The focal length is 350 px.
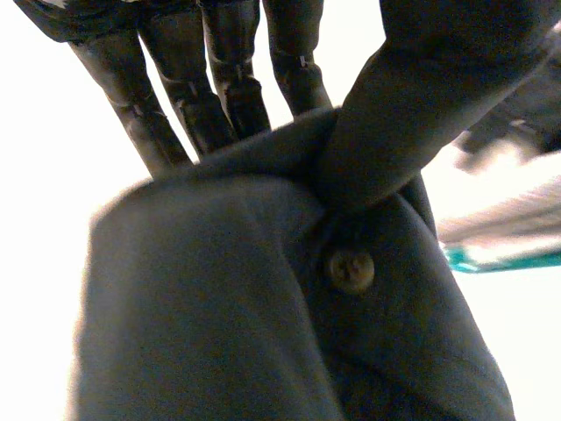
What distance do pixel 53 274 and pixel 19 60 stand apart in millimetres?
322

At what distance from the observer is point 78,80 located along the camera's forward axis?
1.805ft

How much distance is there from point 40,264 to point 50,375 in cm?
15.3

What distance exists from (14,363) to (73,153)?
30.1 cm

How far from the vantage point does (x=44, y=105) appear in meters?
0.52

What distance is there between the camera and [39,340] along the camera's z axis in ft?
1.53

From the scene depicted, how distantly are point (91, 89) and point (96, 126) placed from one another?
2.55 inches

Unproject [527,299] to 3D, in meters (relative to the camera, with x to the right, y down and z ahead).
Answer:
(0.282, 0.099, 0.391)

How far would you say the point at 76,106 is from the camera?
54.3 cm

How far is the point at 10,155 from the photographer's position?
484 millimetres

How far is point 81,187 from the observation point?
0.53m

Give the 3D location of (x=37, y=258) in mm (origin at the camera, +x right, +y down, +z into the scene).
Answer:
(-344, 63, 480)

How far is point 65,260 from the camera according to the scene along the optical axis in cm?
49.8

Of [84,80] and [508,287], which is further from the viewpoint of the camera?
[84,80]

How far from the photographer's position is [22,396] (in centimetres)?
44.8

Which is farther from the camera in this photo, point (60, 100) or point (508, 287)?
point (60, 100)

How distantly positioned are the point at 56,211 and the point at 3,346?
0.614 feet

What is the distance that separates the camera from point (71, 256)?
1.653 feet

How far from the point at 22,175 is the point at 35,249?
108 mm

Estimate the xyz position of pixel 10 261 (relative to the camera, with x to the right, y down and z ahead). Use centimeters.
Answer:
(-36.9, 6.6, 46.3)
